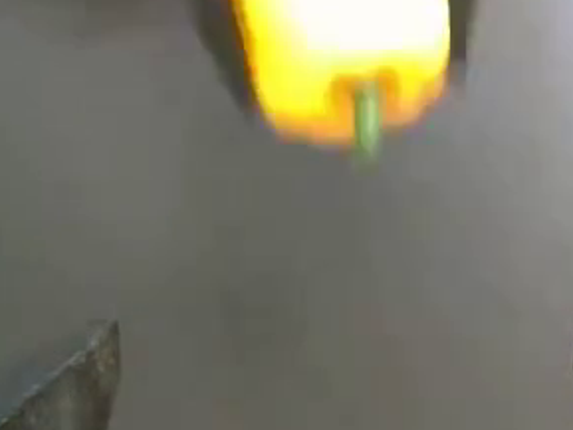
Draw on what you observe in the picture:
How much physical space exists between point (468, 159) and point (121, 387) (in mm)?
182

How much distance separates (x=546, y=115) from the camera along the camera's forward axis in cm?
31.0

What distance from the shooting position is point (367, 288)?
26.5 centimetres

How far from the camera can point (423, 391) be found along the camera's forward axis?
23.9 centimetres

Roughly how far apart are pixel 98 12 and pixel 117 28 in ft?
0.066

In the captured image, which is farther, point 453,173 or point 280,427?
point 453,173

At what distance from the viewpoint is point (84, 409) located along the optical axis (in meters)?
0.091

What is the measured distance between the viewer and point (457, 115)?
314mm

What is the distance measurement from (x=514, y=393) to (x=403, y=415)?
43 millimetres

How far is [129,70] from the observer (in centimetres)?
34.9

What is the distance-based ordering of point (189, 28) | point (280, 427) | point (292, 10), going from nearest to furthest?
point (292, 10)
point (280, 427)
point (189, 28)

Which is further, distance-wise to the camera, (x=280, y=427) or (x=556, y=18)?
(x=556, y=18)

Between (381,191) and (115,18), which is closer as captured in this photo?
(381,191)

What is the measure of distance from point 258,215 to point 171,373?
0.263 feet

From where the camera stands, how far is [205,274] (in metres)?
0.275

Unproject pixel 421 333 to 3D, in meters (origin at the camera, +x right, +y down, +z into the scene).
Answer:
(0.053, 0.047, 0.252)

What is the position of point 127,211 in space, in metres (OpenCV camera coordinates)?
(-0.072, -0.001, 0.297)

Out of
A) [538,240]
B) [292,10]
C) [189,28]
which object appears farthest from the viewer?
[189,28]

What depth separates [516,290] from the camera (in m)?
0.259

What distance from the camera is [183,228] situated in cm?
28.9

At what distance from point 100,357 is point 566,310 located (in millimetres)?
209

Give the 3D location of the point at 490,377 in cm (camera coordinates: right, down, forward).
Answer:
(7.8, 6.2, 23.9)

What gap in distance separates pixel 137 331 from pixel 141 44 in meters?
0.172
